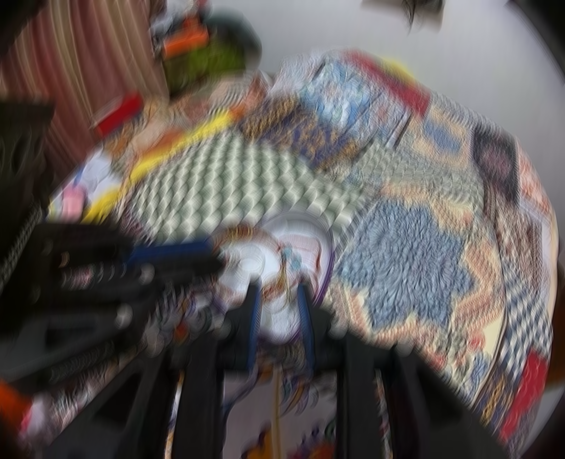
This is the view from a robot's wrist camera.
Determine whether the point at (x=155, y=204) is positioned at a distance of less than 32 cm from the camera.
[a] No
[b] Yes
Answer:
[b] Yes
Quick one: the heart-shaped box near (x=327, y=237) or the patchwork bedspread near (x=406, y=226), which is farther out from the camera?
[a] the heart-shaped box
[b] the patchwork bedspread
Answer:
[b] the patchwork bedspread
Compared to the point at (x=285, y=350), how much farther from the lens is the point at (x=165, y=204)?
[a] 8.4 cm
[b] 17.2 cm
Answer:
[a] 8.4 cm
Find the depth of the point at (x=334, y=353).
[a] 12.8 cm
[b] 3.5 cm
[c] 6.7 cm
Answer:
[c] 6.7 cm
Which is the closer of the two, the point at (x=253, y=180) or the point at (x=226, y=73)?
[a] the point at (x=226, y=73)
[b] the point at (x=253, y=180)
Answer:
[b] the point at (x=253, y=180)
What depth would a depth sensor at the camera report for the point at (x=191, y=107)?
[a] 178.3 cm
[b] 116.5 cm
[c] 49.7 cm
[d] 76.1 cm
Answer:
[d] 76.1 cm
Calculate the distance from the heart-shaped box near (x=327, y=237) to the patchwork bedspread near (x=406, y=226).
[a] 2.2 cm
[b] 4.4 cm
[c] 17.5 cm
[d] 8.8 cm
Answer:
[d] 8.8 cm
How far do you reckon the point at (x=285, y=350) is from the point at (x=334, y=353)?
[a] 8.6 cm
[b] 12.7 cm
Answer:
[a] 8.6 cm
